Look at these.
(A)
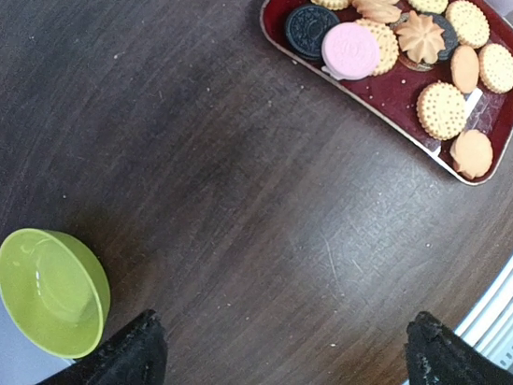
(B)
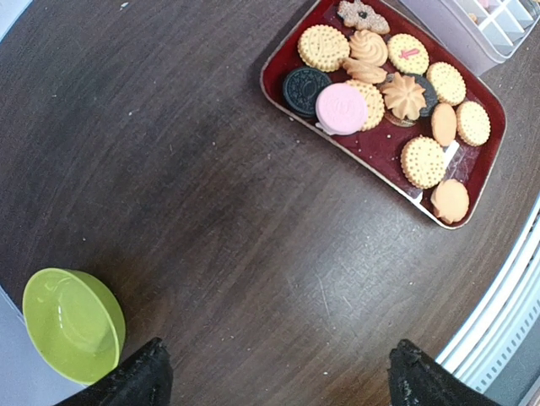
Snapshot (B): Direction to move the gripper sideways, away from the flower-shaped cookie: left.
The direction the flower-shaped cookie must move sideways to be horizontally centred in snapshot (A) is left.
